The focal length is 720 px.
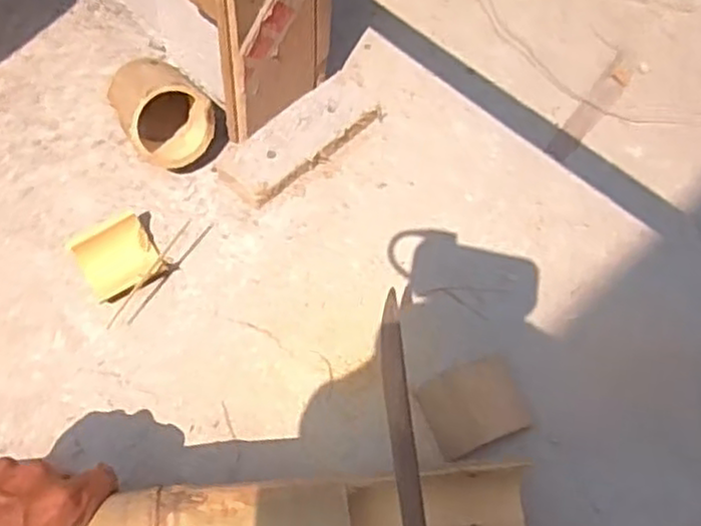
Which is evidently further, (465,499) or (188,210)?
(188,210)

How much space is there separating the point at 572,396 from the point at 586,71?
0.33 metres

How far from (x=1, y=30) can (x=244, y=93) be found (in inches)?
11.72

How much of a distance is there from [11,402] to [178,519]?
8.93 inches

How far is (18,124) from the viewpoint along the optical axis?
64.1 centimetres

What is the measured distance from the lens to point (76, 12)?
69.4 centimetres

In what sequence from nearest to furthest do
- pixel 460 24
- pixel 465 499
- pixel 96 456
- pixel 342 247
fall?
1. pixel 465 499
2. pixel 96 456
3. pixel 342 247
4. pixel 460 24

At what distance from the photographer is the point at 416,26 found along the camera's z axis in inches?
28.70

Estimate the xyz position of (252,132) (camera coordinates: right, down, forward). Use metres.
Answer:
(-0.087, -0.114, 0.619)

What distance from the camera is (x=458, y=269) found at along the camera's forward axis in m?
0.62

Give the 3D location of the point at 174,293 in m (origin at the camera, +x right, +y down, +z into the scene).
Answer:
(-0.148, 0.025, 0.589)

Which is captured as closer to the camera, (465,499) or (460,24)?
(465,499)

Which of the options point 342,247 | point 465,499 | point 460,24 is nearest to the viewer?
point 465,499

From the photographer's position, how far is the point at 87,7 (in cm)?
69.9

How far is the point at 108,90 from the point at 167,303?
0.22 meters

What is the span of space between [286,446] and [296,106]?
29.5cm

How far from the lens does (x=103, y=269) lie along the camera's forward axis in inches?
22.63

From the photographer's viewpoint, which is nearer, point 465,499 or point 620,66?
point 465,499

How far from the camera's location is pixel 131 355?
1.856 ft

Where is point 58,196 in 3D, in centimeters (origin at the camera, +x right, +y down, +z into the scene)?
(-26.1, -5.9, 61.7)

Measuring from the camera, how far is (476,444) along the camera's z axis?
52.3 cm

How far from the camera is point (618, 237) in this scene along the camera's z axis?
2.128 ft

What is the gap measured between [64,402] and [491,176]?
41.3 cm
